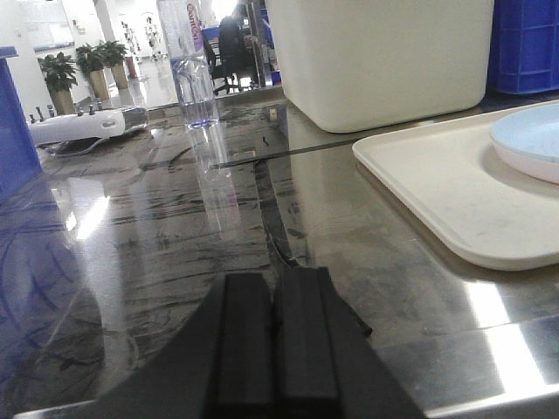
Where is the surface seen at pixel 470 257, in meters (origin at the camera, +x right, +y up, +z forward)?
(0.119, -0.039, 0.260)

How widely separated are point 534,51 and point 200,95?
474 millimetres

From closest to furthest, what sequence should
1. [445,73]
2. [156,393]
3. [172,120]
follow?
[156,393] → [445,73] → [172,120]

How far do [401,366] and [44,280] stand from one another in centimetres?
25.9

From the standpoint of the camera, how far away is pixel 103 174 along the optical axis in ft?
1.818

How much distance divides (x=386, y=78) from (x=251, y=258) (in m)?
0.311

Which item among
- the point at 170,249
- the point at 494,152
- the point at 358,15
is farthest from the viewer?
the point at 358,15

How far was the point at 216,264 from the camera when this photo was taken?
306 mm

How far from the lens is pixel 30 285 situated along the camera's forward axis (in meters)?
0.318

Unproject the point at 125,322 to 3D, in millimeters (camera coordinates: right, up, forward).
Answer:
(-88, -79, 260)

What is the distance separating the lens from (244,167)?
0.496 meters

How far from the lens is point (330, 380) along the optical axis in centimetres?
7.4

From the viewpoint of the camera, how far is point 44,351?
0.247 meters

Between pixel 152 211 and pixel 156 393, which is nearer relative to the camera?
pixel 156 393

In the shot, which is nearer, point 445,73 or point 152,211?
point 152,211

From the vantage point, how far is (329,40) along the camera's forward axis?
49.3 centimetres

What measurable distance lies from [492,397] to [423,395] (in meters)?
0.027

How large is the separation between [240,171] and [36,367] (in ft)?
0.959

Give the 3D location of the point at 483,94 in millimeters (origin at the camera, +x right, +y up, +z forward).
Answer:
(268, 124, 549)

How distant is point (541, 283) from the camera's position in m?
0.237

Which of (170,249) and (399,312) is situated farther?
(170,249)

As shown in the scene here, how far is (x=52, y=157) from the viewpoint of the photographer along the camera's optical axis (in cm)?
67.0

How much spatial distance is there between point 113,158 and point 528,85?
1.839 feet
